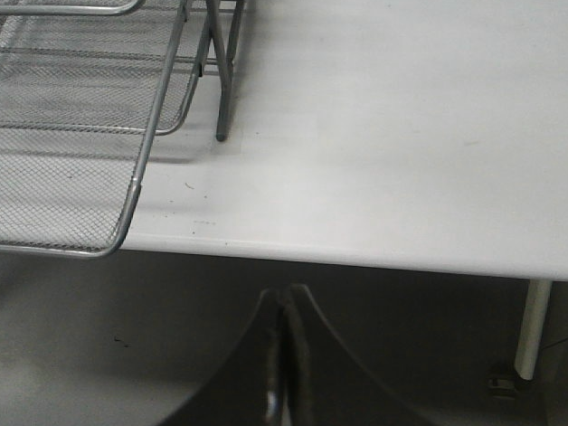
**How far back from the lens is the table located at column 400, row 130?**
17.4 inches.

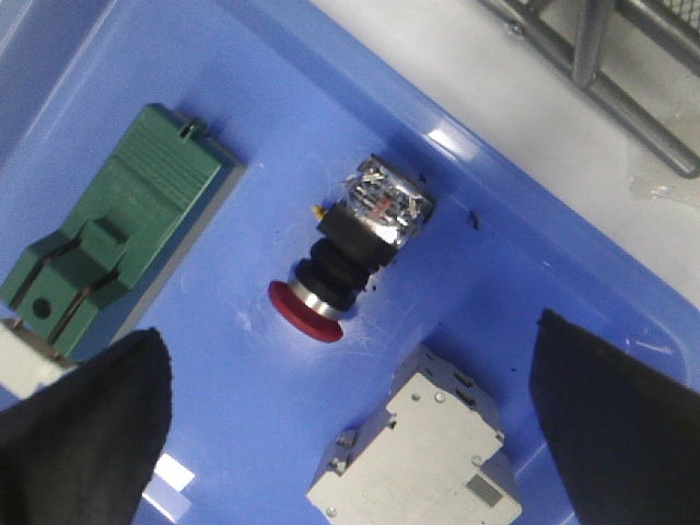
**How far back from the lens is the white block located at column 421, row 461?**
8.4 inches.

